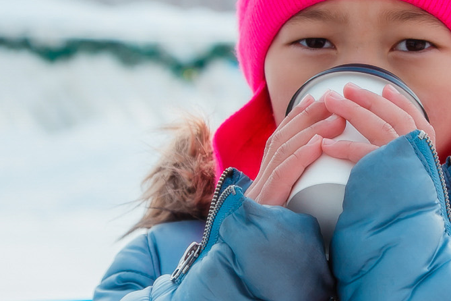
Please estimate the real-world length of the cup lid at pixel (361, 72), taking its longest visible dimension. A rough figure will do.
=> 72 mm
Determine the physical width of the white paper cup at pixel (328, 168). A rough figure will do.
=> 84 mm
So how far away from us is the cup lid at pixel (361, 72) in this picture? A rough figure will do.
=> 623 mm
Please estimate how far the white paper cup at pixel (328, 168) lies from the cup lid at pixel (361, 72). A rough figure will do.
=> 79 mm
